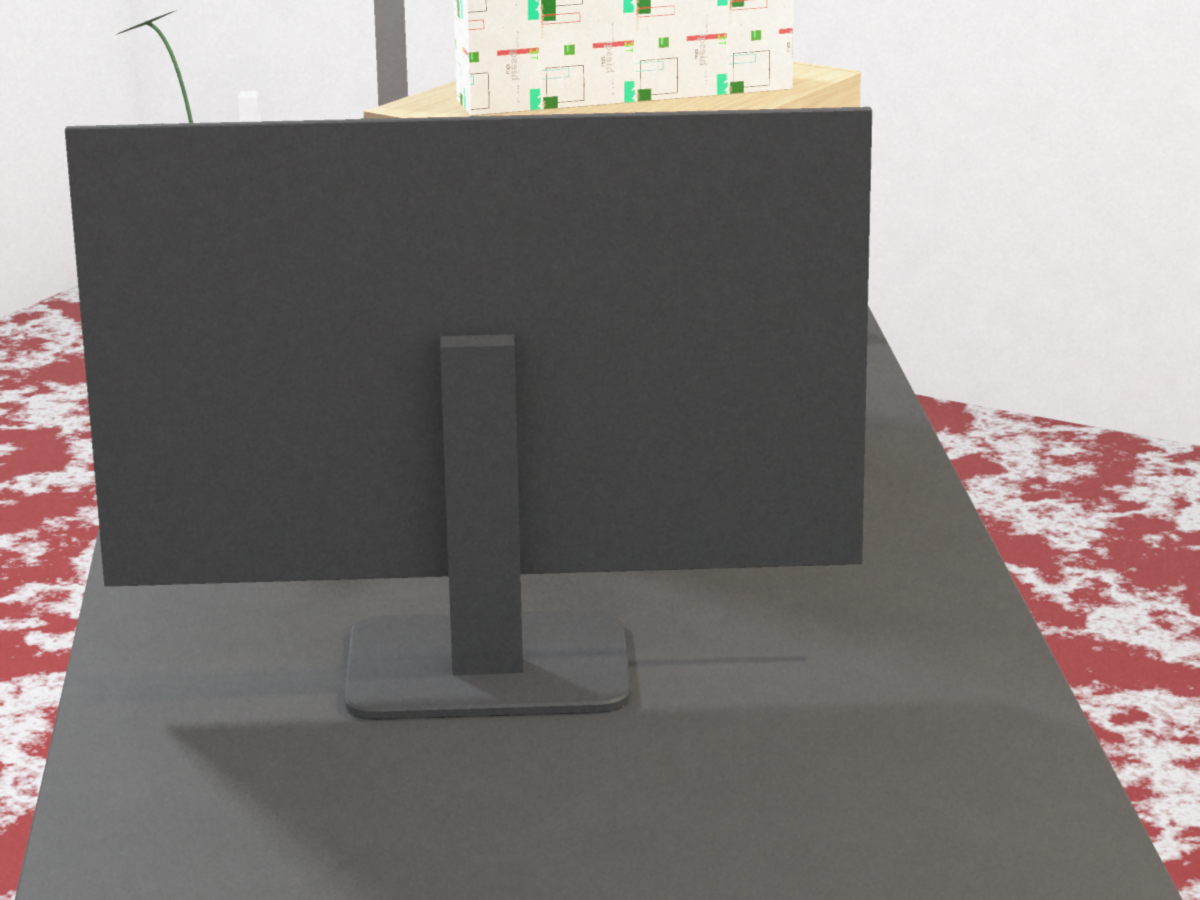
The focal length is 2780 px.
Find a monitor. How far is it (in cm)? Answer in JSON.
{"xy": [476, 368], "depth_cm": 206.7}
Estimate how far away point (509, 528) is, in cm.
211.6
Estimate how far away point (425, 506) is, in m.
2.135
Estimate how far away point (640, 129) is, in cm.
203.3
